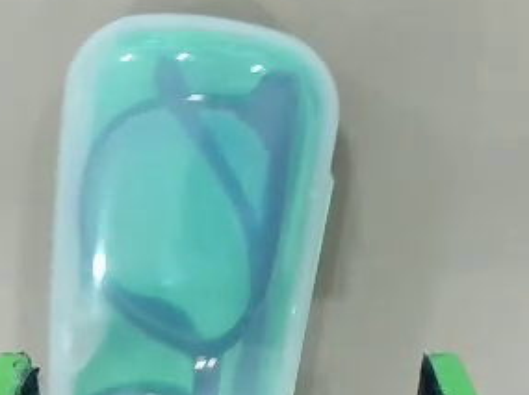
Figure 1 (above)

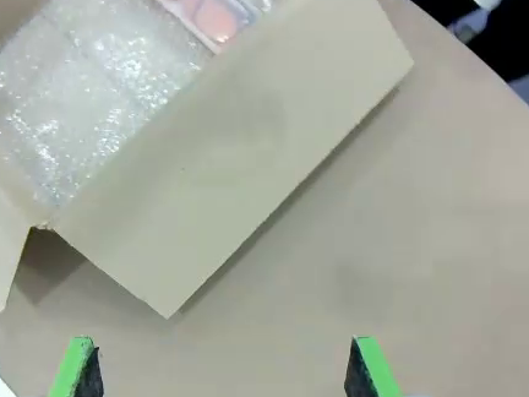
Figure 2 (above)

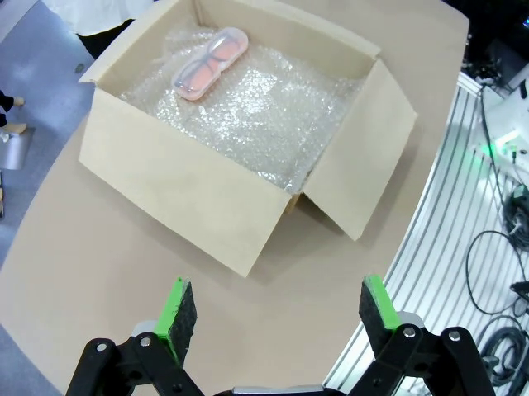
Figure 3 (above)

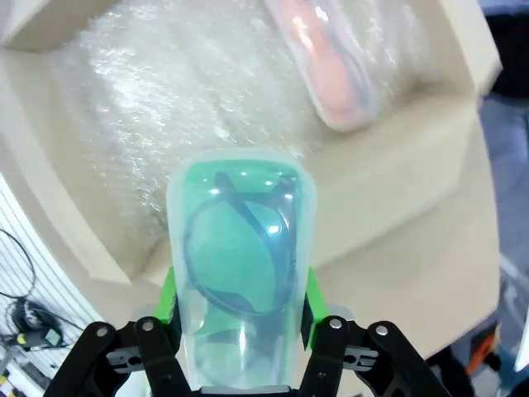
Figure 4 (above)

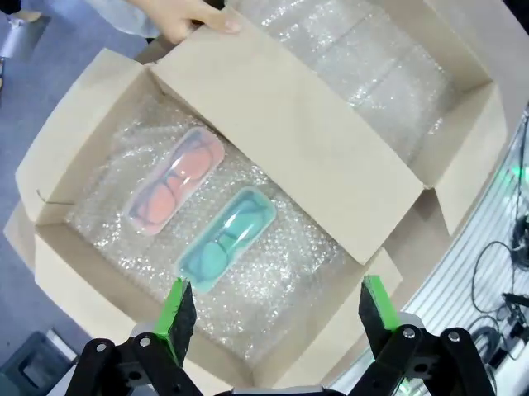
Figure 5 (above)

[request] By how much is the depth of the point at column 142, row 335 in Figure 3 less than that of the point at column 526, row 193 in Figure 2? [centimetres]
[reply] 32.4 cm
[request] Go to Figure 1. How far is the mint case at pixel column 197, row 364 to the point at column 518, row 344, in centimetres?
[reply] 9.6 cm
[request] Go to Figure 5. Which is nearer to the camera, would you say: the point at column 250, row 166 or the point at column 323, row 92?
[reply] the point at column 323, row 92
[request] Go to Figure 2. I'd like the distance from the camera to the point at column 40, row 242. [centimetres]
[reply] 39.6 cm
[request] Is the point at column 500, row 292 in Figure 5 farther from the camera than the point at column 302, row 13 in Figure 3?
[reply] yep
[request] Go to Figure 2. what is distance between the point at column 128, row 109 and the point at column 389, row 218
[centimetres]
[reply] 27.1 cm
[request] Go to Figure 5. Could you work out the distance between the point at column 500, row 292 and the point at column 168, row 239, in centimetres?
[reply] 88.5 cm
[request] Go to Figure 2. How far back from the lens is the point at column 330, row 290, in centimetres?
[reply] 39.5 cm
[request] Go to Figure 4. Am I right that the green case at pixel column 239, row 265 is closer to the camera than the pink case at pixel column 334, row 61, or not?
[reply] yep
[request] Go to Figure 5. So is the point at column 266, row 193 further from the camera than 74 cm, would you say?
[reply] nope
